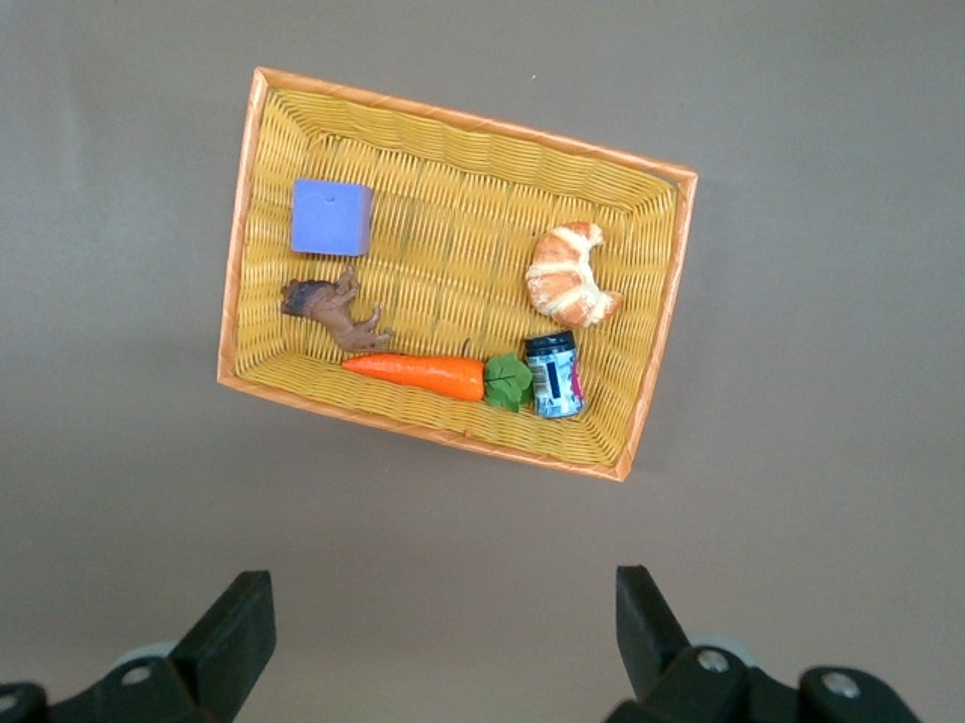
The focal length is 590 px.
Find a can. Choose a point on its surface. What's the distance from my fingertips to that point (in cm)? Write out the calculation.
Where the fingertips would meet: pixel (447, 576), depth ~ 16.4 cm
Can: pixel (554, 374), depth ~ 53.9 cm
Forward = object depth - fingertip depth = 53.9 - 16.4 = 37.5 cm
Right of the fingertips ~ 7.4 cm
Down from the fingertips ~ -5.0 cm
Distance = sqrt(forward**2 + right**2 + down**2) = sqrt(37.5**2 + 7.4**2 + (-5.0)**2) = 38.5 cm
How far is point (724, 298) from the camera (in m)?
0.568
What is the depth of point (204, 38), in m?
0.551
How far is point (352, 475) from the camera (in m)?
0.603
